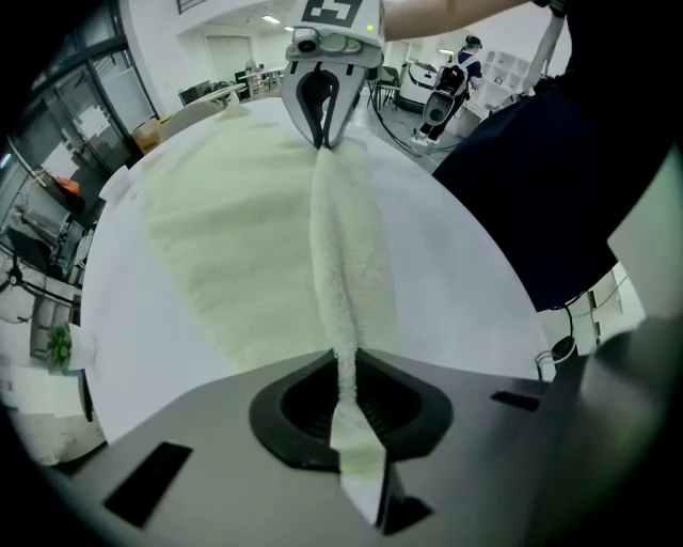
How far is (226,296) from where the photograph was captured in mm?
126

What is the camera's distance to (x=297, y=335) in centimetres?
12.9

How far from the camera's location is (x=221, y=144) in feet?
0.697

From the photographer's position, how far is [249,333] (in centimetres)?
11.7

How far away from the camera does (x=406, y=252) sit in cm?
15.6

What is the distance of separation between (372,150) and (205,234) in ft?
0.889

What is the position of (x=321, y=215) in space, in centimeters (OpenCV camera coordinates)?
(-1.9, -5.4, 14.8)

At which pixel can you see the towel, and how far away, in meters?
(343, 256), 0.140 meters

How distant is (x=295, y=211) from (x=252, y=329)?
124mm

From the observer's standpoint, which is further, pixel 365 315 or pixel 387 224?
pixel 387 224

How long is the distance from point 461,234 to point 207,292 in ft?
0.957

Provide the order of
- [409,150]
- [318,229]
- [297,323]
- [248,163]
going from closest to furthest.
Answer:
[297,323] → [318,229] → [248,163] → [409,150]

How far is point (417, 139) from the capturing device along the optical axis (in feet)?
5.230

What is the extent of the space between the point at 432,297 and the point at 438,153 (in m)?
2.289

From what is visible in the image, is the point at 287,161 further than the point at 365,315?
Yes

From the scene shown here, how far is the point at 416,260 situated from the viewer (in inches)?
6.04

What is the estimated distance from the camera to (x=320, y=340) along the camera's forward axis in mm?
123

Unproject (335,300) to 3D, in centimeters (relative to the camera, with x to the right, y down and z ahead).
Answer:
(-0.5, 2.3, 12.8)
